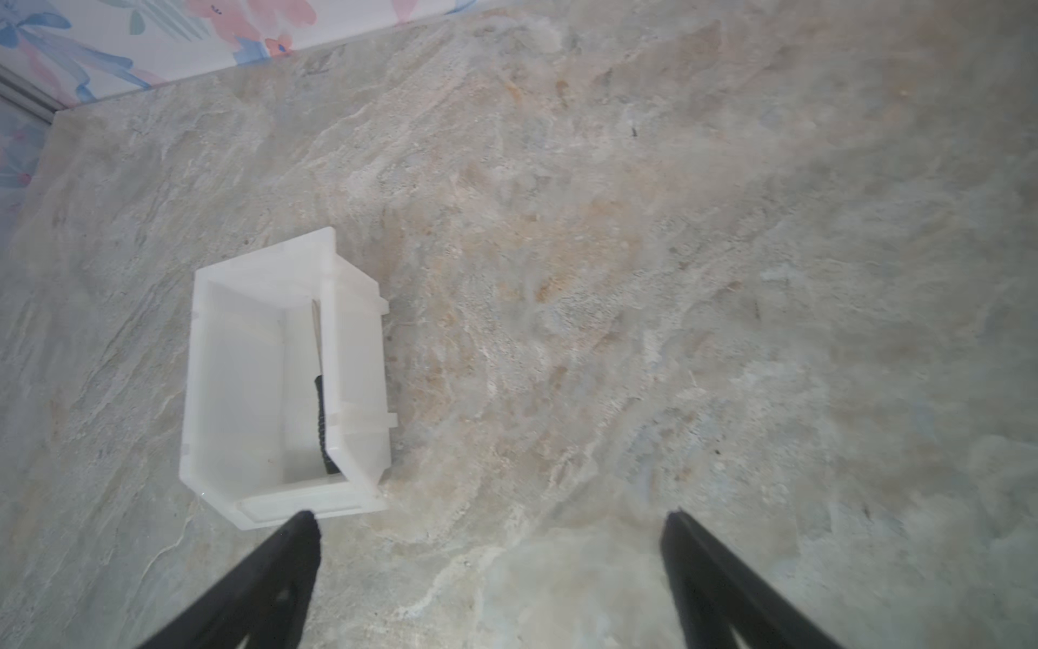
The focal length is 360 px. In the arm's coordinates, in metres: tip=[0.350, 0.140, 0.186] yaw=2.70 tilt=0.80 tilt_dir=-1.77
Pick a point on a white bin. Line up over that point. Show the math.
White bin: pixel (250, 451)
Going straight down, the gripper lands at: (566, 479)
Gap right in the image: about -0.236 m
Gap up in the image: about 0.015 m
Image right, in the arm's axes = (cos(yaw), sin(yaw)) = (cos(2.70), sin(2.70)) = (-0.904, 0.427)
Image up, in the arm's axes = (-sin(yaw), cos(yaw)) = (-0.427, -0.904)
Move = gap right * image right + gap up * image up = -0.236 * (-0.904, 0.427) + 0.015 * (-0.427, -0.904) = (0.207, -0.114) m
Target = tip + move = (0.350, 0.140) + (0.207, -0.114) = (0.557, 0.026) m
Length of the move = sqrt(0.207^2 + (-0.114)^2) = 0.236 m
Already lined up (within 0.02 m)? 0.236 >= 0.02, so no
